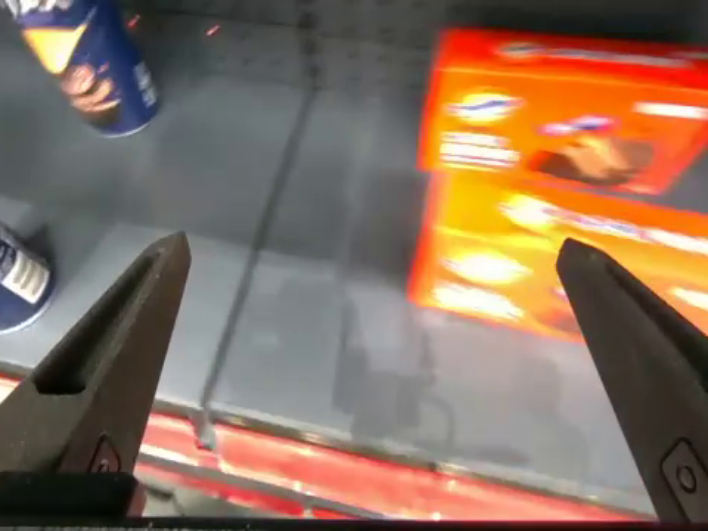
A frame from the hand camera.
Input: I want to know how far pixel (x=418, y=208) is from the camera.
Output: about 15.3 in
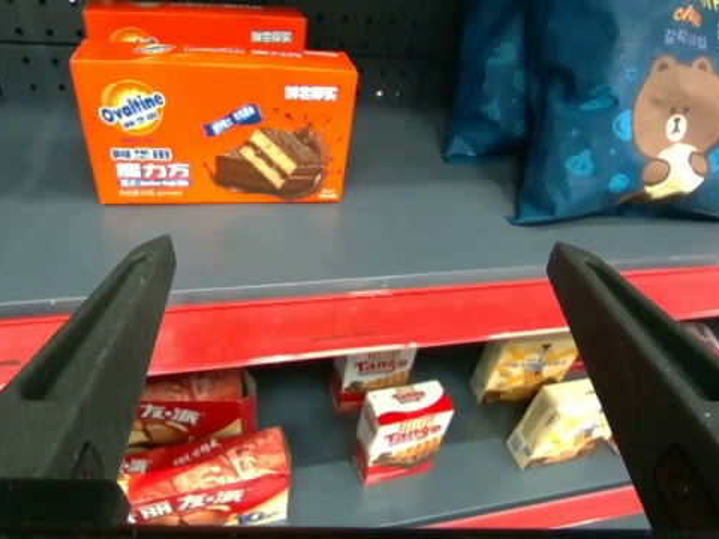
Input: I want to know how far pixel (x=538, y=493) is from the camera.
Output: about 26.1 in
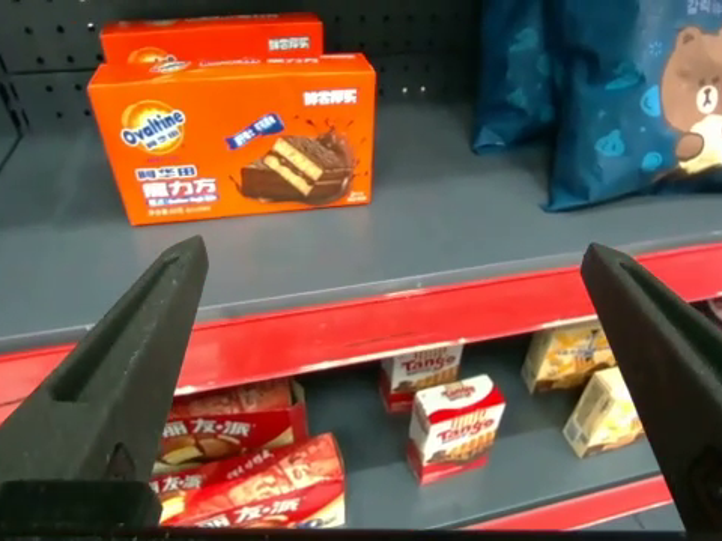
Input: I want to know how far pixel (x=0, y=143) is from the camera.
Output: about 17.7 in
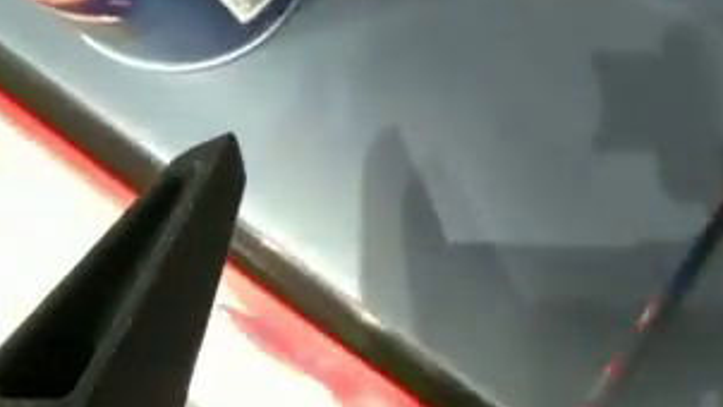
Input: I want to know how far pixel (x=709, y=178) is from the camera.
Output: about 7.2 in
